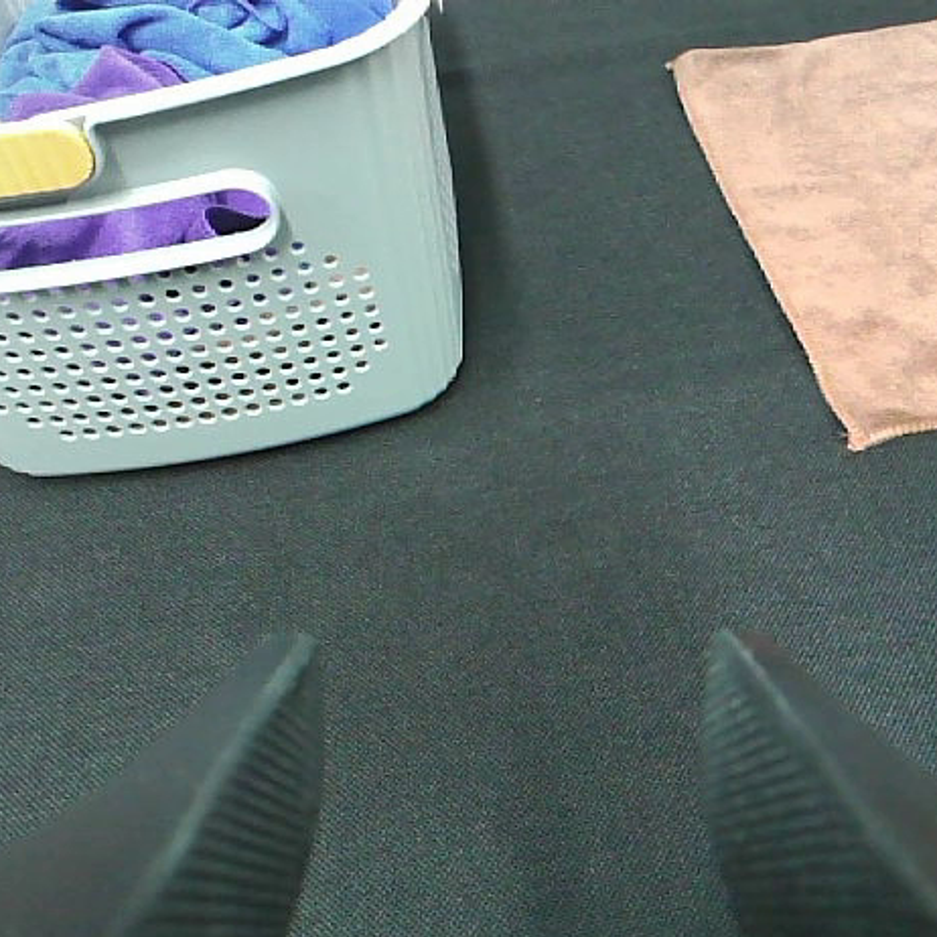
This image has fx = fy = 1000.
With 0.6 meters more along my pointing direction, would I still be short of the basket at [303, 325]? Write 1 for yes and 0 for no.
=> 0
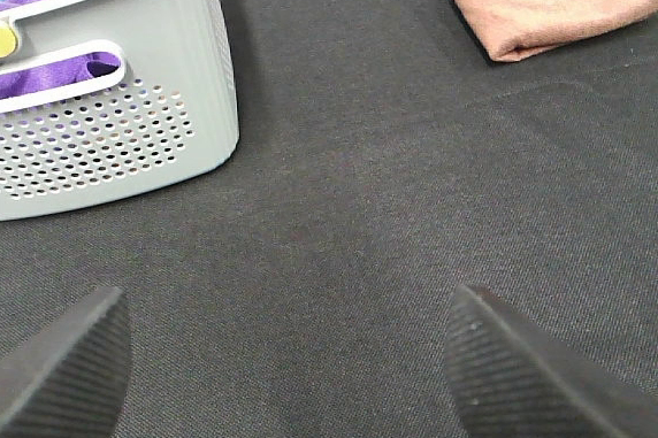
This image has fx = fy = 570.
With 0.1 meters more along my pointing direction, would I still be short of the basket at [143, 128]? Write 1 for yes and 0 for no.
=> 1
